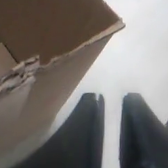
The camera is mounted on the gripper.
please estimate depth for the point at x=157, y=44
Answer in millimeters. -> 469
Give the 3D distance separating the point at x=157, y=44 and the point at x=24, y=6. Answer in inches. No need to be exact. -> 8
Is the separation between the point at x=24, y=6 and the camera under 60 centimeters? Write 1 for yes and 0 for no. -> 1
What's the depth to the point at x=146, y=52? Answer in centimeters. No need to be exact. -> 46
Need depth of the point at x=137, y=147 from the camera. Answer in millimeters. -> 82
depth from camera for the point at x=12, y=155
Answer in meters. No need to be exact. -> 0.36
